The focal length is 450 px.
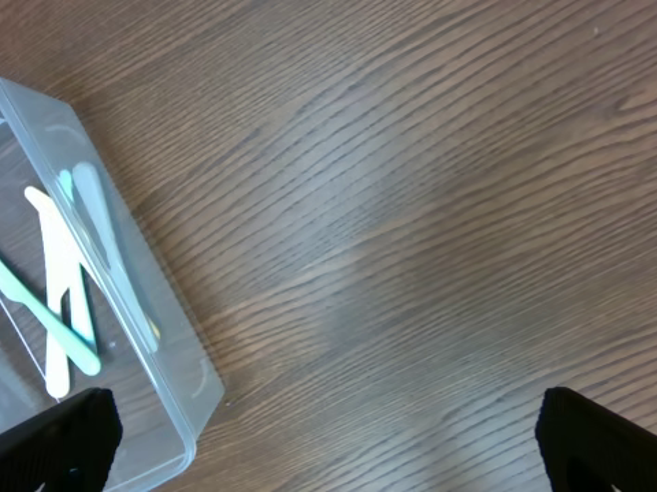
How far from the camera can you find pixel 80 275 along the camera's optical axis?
15.49 inches

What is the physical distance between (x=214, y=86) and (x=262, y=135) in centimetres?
5.7

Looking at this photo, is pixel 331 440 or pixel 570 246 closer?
pixel 570 246

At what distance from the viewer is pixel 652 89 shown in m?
0.323

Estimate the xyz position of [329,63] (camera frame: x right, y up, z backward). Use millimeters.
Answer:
(1, 144, -350)

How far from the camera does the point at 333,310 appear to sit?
0.376m

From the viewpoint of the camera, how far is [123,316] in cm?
29.5

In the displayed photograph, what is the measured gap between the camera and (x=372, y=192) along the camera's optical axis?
0.359m

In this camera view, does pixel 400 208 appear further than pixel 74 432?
Yes

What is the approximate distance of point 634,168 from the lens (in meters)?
0.331

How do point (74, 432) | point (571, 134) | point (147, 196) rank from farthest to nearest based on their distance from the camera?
point (147, 196) → point (571, 134) → point (74, 432)

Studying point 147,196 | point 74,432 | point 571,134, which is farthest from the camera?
point 147,196

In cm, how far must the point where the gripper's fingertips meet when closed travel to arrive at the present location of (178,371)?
26.9

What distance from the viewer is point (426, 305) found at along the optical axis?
36.5 cm

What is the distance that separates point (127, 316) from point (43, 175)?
0.109 metres

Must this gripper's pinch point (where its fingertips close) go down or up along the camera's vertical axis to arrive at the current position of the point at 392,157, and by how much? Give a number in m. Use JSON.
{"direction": "up", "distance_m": 0.105}

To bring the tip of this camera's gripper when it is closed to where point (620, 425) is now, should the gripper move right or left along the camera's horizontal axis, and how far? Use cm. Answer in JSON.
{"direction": "right", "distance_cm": 4.9}

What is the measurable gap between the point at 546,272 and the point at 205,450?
0.336 meters

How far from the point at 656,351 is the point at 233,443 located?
0.361m

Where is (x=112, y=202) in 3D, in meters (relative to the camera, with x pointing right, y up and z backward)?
(-0.187, 0.038, -0.382)

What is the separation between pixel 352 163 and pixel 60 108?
245mm

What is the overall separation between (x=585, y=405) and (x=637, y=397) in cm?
35.0

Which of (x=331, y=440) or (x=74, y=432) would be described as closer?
(x=74, y=432)

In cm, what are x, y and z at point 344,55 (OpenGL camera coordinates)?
(1.2, 15.0, -34.8)

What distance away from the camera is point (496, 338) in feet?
1.185

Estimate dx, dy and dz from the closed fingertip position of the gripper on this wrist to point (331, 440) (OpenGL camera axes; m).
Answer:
(0.005, -0.137, -0.296)

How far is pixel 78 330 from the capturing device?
399 millimetres
